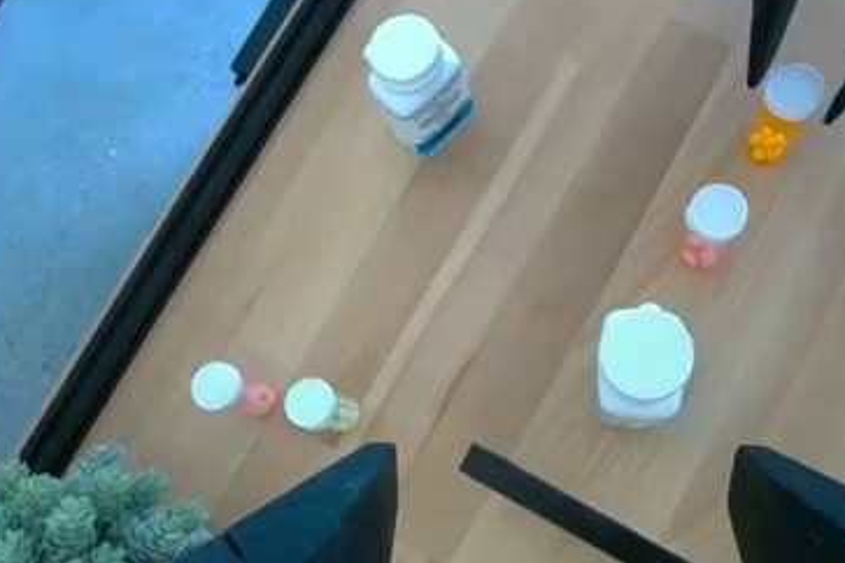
If y grows downward from the top of the photo, does the plant have a bigger y than the small white-capped bottle at (420,75)? yes
If a crop box centered on the small white-capped bottle at (420,75) were slid until it was centered on the plant, would it slide right or left? left
Suppose a robot drags the plant a little to the right. Relative to the image, is that away from the centre or toward the centre? toward the centre
